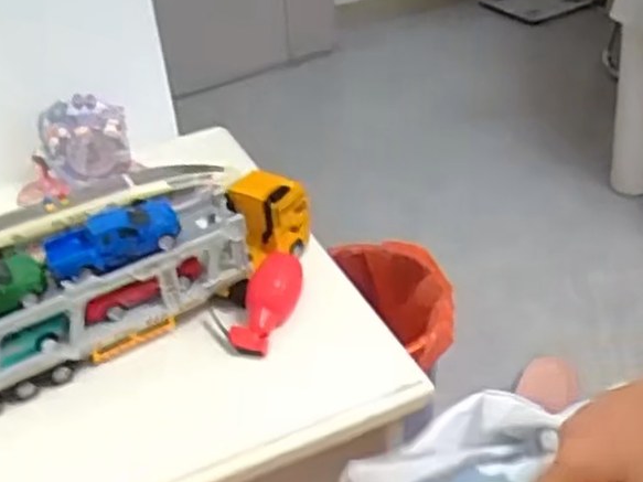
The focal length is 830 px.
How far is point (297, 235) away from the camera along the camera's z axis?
78.7 cm

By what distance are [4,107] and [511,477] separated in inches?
33.90

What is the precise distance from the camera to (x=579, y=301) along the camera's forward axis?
162.3 cm

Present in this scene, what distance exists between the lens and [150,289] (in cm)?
69.5

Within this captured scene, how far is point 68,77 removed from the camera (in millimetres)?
1106

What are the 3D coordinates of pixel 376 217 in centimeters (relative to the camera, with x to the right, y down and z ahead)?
(14.8, -6.2, 221.8)

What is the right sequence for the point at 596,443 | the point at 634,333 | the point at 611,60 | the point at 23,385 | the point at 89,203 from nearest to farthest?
the point at 596,443 < the point at 23,385 < the point at 89,203 < the point at 634,333 < the point at 611,60

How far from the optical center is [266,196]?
77.3cm

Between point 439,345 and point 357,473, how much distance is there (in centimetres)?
44.5

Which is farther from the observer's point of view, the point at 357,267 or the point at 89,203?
the point at 357,267

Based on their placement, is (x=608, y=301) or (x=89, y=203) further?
(x=608, y=301)

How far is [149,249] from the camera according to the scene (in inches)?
26.55

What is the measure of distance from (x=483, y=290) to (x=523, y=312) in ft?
0.29

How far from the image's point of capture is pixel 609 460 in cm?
44.7

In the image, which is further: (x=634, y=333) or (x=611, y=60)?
(x=611, y=60)

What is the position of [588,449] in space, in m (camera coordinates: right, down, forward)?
(0.147, 0.115, 0.456)

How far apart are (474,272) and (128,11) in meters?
0.95

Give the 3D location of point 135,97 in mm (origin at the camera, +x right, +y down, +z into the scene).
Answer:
(-258, -199, 1149)

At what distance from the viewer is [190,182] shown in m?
0.86

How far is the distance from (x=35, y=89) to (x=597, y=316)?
109.0 centimetres

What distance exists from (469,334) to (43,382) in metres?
1.01

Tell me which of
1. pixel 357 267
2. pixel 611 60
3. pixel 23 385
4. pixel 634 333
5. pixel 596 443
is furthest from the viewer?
pixel 611 60

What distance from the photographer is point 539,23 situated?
2.80 meters
